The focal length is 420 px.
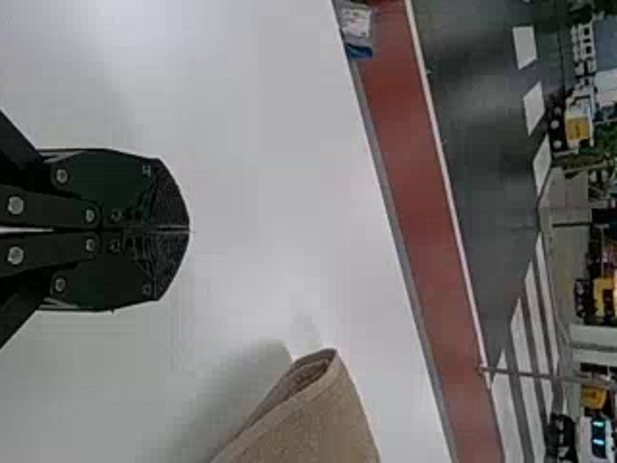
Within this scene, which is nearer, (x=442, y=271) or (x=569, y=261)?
(x=442, y=271)

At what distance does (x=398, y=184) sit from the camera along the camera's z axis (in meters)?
2.385

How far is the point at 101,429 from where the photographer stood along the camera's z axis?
0.238m

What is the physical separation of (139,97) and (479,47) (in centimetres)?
459.4

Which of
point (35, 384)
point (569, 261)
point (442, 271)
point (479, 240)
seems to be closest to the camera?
point (35, 384)

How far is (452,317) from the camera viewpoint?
9.608ft

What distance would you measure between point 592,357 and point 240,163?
26.467 ft

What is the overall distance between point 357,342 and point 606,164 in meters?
9.038

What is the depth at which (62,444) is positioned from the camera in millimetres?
225

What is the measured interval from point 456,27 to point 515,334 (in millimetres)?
3182

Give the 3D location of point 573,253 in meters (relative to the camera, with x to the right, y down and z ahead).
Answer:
(5.805, 0.487, 8.827)

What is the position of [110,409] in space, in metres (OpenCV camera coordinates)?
(-0.113, 0.102, 0.244)

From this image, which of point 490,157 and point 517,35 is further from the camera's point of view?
point 517,35

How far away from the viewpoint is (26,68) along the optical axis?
0.220 m

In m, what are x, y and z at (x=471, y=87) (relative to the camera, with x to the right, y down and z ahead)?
(1.494, -1.318, 3.743)

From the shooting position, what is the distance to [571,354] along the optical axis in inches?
266.29

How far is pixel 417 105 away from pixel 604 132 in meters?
7.398

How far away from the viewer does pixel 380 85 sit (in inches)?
90.59

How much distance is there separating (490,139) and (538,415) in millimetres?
3584

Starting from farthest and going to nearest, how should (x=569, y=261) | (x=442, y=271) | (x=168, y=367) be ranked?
(x=569, y=261) → (x=442, y=271) → (x=168, y=367)

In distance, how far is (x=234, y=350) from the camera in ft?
1.040

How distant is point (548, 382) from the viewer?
231.24 inches

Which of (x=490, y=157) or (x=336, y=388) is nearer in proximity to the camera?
(x=336, y=388)
